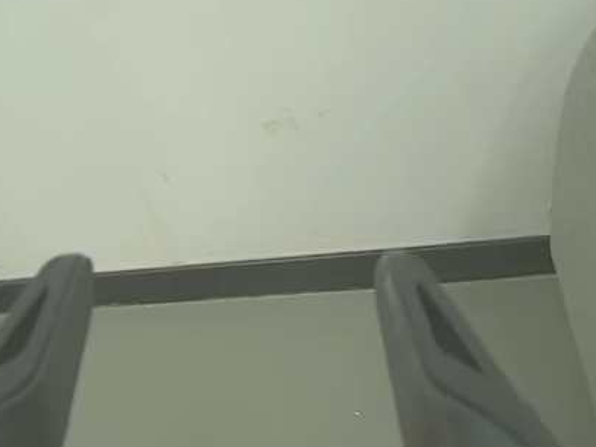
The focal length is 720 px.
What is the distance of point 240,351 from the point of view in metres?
0.737

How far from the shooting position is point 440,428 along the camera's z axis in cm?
8.1

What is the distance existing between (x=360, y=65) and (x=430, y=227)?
18.3cm

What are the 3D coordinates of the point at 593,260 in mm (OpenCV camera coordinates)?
(184, 23, 452)

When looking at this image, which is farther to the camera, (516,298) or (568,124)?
(516,298)

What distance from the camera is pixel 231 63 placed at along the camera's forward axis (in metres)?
0.624

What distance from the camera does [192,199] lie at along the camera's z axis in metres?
0.719

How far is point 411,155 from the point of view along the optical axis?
65.8 cm

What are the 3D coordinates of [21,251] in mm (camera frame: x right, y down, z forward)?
(-310, 32, 790)

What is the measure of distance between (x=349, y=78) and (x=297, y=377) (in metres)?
0.286

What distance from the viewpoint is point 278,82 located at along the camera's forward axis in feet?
2.065

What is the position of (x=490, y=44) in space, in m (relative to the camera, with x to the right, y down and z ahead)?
(0.154, -0.143, 0.588)

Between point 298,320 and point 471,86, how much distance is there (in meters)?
0.296

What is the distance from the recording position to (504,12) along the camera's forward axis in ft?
1.870

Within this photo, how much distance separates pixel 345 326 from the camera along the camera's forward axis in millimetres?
733

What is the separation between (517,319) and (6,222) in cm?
53.9

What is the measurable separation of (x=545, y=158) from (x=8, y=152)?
513 mm

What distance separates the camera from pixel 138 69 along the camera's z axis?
638mm

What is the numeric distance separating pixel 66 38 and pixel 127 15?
64mm
